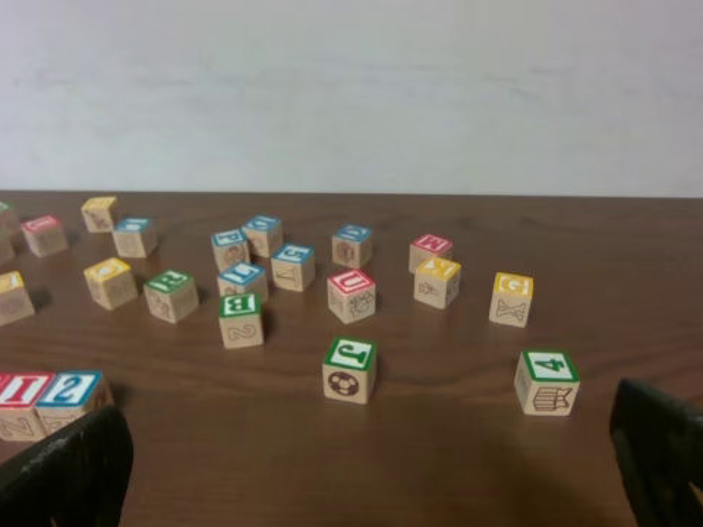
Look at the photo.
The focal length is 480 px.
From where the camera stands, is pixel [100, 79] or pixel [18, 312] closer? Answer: pixel [18, 312]
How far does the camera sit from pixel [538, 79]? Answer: around 0.55 m
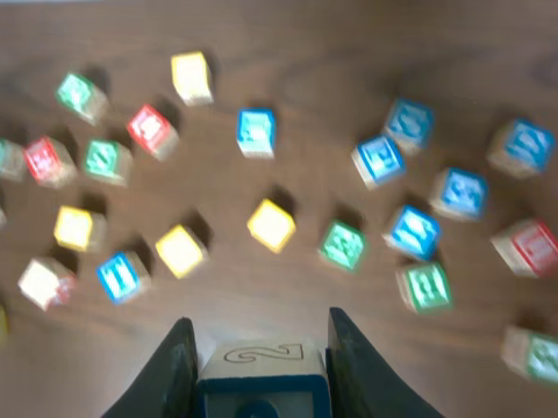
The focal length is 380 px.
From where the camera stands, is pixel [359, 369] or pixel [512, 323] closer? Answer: pixel [359, 369]
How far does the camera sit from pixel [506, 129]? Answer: around 0.35 m
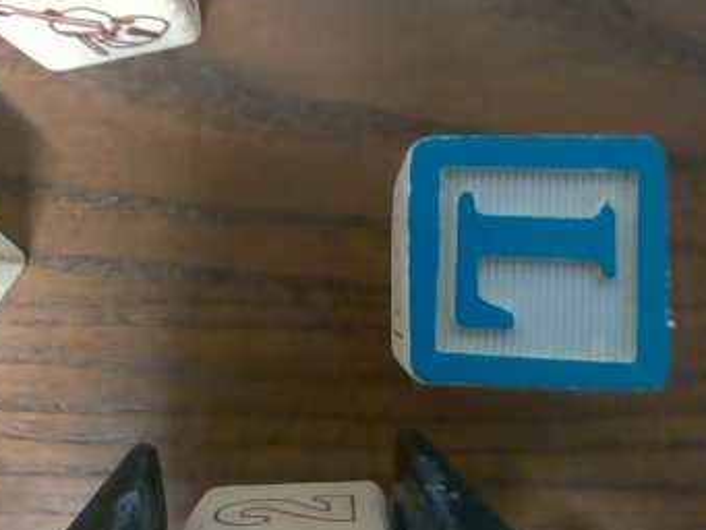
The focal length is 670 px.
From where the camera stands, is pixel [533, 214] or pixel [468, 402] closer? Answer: pixel [533, 214]
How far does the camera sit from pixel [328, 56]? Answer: around 0.12 m
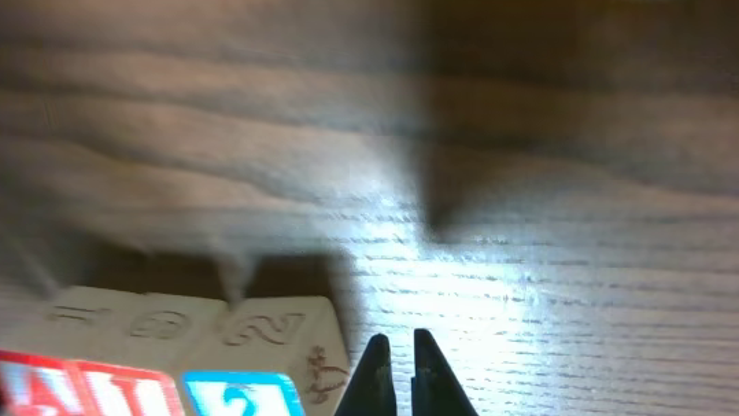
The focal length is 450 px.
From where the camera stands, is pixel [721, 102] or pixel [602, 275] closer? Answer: pixel [721, 102]
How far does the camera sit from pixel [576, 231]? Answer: around 0.10 m
